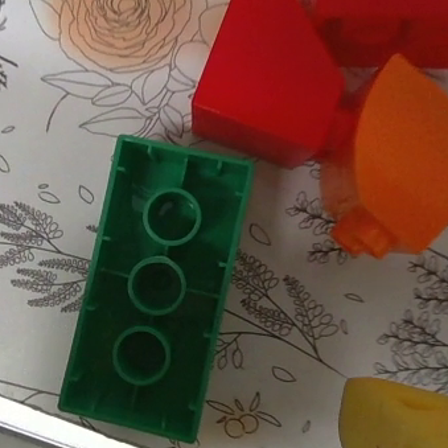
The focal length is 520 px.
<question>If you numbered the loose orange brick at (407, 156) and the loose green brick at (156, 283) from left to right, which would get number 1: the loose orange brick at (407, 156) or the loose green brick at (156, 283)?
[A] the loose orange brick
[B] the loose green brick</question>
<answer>B</answer>
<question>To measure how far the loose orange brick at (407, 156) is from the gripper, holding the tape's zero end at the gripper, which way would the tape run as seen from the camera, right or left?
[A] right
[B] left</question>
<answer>A</answer>
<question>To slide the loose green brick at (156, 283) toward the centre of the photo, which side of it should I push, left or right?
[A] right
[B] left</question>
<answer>B</answer>
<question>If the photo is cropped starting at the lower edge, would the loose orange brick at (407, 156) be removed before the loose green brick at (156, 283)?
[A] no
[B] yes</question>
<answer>A</answer>
